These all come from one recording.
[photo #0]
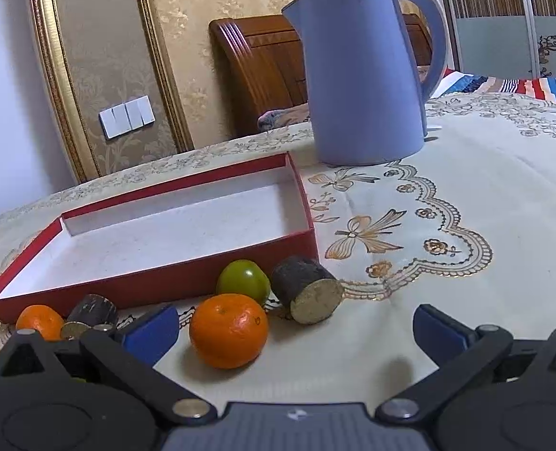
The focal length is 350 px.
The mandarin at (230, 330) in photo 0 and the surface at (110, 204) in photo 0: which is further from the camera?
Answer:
surface at (110, 204) in photo 0
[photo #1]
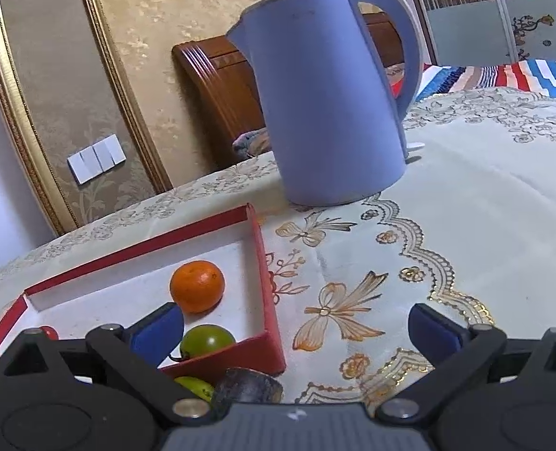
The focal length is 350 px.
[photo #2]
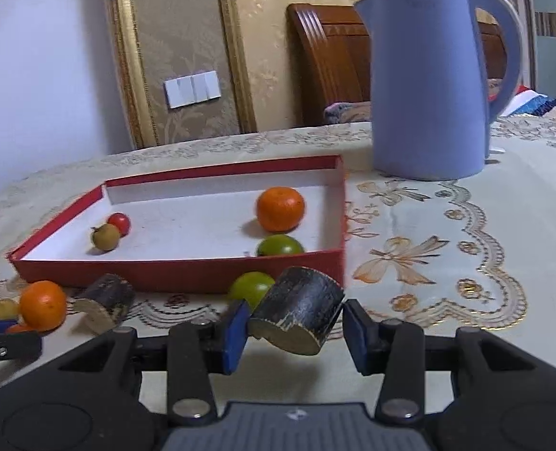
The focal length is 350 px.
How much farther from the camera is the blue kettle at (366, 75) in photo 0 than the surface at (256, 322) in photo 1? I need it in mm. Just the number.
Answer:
134
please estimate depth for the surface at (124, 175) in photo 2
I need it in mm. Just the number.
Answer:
594
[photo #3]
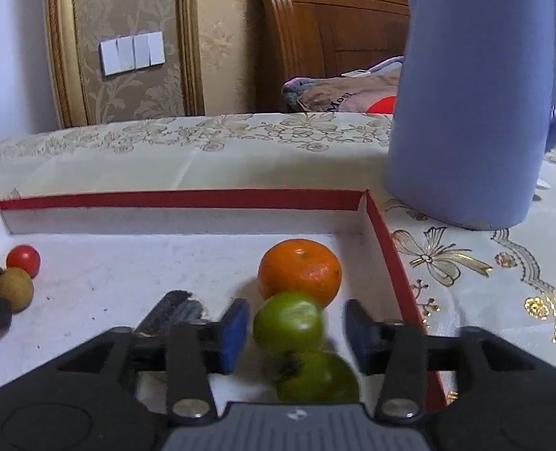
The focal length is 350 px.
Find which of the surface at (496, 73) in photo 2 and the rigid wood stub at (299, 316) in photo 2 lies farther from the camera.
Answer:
surface at (496, 73) in photo 2
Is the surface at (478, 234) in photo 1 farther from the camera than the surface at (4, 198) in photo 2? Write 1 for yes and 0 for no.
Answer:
0
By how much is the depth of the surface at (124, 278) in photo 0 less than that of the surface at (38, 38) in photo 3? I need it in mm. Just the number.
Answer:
439
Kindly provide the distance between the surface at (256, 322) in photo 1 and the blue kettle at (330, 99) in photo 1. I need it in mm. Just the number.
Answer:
225
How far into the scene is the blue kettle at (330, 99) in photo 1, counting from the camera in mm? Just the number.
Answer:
337
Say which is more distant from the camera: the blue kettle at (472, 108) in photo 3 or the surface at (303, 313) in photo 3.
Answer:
blue kettle at (472, 108) in photo 3
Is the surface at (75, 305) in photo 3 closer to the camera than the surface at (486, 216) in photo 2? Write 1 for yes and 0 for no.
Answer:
1
